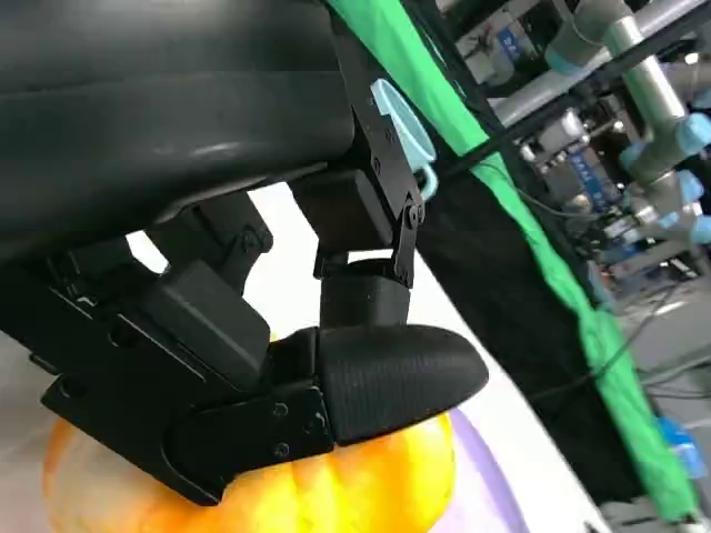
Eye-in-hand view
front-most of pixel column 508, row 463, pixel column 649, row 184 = pixel column 508, row 463
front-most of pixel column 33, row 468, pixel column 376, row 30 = pixel column 33, row 468
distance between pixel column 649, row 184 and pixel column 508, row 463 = 93 cm
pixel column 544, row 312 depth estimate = 78 cm
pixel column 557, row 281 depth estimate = 77 cm
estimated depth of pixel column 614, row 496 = 86 cm
